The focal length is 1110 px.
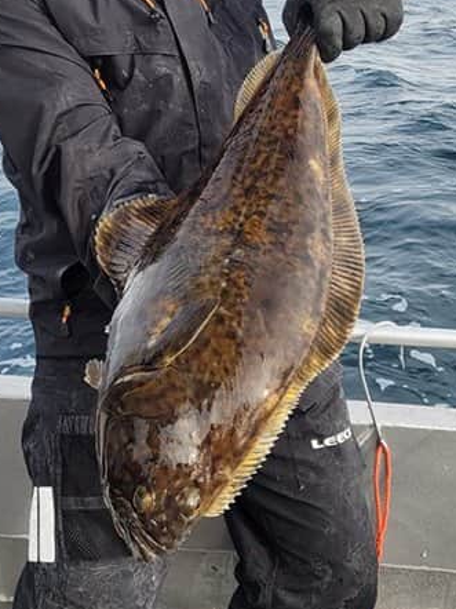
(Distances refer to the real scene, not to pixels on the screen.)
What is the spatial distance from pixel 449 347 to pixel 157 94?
147cm

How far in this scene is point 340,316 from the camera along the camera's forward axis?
85.0 inches

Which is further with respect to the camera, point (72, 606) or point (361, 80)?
point (361, 80)

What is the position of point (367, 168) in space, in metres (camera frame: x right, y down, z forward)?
(1.66, -1.62, 13.15)

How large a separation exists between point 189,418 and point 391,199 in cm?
1066

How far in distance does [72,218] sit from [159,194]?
0.21 meters

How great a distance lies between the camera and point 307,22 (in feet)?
7.94

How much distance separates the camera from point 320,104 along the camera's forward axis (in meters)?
2.33

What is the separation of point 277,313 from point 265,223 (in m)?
0.20

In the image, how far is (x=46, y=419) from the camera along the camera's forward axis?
2.87 m

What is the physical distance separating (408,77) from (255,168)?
1585 cm

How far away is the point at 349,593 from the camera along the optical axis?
10.3ft

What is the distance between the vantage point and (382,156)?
535 inches

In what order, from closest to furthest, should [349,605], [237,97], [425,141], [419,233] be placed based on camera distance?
[237,97] → [349,605] → [419,233] → [425,141]

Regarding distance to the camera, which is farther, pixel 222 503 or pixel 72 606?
pixel 72 606

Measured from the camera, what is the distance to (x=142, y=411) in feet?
6.19

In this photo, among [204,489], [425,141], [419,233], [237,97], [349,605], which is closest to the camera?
[204,489]

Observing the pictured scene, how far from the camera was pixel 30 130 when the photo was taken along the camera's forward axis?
8.34 feet

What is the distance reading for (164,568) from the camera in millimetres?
3004

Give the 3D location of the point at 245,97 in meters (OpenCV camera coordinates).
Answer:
(0.04, -0.45, 2.39)

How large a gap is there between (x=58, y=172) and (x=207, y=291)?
0.70 meters

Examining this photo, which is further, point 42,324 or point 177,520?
point 42,324

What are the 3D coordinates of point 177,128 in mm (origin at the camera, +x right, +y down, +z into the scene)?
(-130, -450, 2808)
